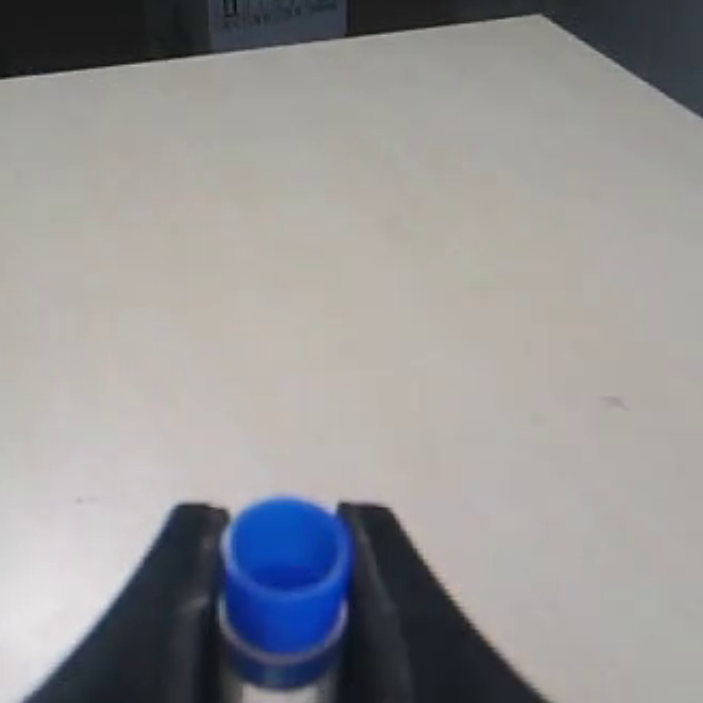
1. width of the blue cap located at (287, 551) in meters? Just the number.
0.011
2. Range to the blue cap located at (287, 551) in meters? Just the number.
0.106
